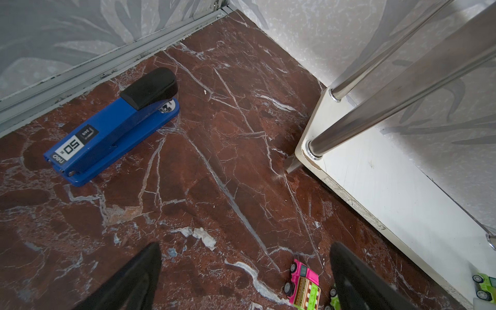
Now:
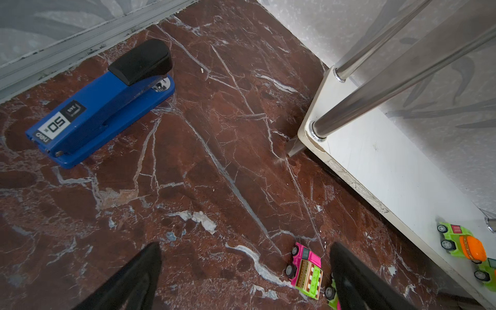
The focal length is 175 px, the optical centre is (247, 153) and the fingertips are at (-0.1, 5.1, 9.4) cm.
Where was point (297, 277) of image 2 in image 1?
[295, 294]
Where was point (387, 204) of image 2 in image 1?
[383, 222]
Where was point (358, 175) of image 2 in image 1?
[354, 192]
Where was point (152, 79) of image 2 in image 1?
[159, 103]
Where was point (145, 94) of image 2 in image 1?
[152, 116]
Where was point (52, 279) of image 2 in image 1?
[58, 294]
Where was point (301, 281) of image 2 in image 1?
[299, 299]
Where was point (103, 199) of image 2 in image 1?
[110, 216]
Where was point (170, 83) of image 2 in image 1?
[175, 104]
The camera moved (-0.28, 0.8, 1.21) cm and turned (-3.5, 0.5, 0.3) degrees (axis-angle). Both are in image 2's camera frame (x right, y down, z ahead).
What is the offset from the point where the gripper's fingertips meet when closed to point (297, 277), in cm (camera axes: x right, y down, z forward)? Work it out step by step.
In image 1: (295, 294)
Lens distortion: small
Without the rotation = (295, 294) rotated by (3.5, -0.5, -0.3) degrees = (292, 277)
Disparity in x = 292 − 297 = -5 px, too small to triangulate
Depth by eye ≈ 20.8 cm
Right of the camera ≈ 6.0 cm
Down from the camera ≈ 13.7 cm
From the fingertips = (right, down, depth) − fingertips = (6.0, 13.7, 20.8) − (-0.1, 5.1, 9.4) = (6.1, 8.6, 11.4) cm
Between the fingers? no
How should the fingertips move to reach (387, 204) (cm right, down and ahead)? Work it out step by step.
In image 1: (383, 222)
Lens distortion: small
Without the rotation = (383, 222) rotated by (3.5, -0.5, -0.3) degrees = (378, 209)
Disparity in x = 378 − 387 = -9 px, too small to triangulate
Depth by eye ≈ 25.2 cm
Right of the camera ≈ 20.3 cm
Down from the camera ≈ 6.9 cm
From the fingertips = (right, down, depth) − fingertips = (20.3, 6.9, 25.2) − (-0.1, 5.1, 9.4) = (20.4, 1.8, 15.8) cm
Between the fingers? no
